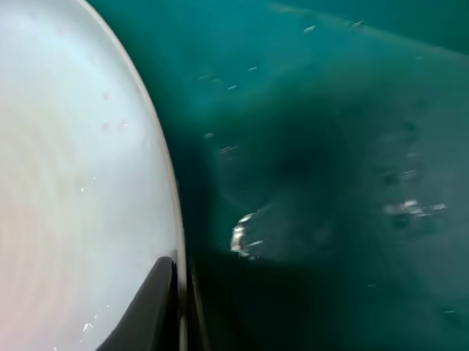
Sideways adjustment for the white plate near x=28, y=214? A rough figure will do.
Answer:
5 cm to the left.
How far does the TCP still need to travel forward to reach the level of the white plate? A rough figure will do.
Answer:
Approximately 3 cm.
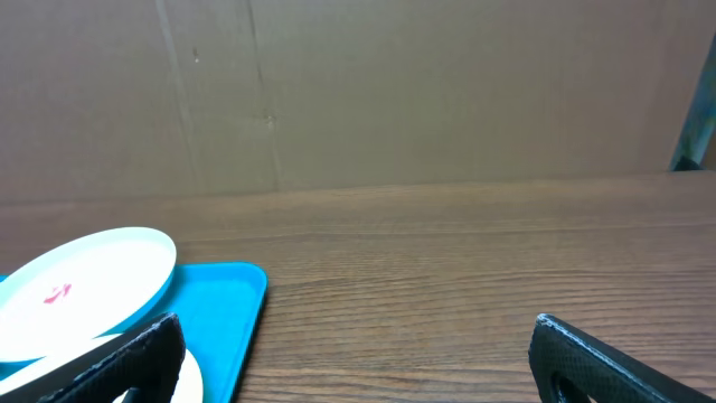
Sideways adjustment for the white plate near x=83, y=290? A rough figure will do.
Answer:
31 cm to the left.
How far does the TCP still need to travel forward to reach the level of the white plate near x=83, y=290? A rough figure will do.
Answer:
Approximately 25 cm.
